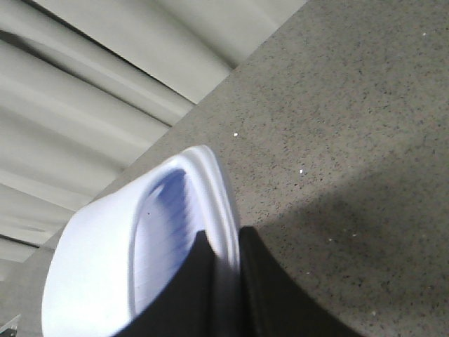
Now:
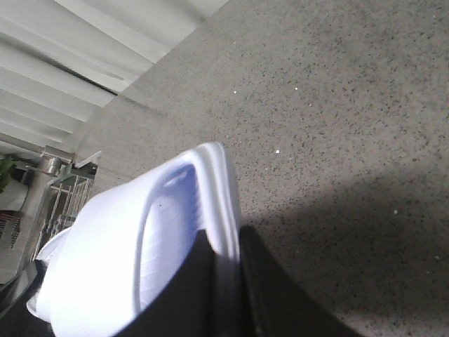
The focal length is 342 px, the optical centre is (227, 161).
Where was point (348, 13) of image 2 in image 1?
[240, 167]
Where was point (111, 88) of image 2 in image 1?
[32, 242]
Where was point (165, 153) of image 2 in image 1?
hidden
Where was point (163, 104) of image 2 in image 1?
hidden
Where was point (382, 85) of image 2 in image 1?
[275, 230]
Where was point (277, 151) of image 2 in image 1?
hidden
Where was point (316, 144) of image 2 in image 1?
hidden
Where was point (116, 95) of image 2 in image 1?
[37, 248]
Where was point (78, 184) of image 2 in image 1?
out of view
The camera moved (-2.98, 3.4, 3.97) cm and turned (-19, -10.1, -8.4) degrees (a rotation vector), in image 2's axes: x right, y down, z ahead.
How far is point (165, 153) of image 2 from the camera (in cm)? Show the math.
Same point in image 1: hidden, so can't triangulate
Depth ≈ 64.0 cm
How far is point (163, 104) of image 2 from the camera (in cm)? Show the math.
Same point in image 1: hidden, so can't triangulate
Depth ≈ 73.3 cm
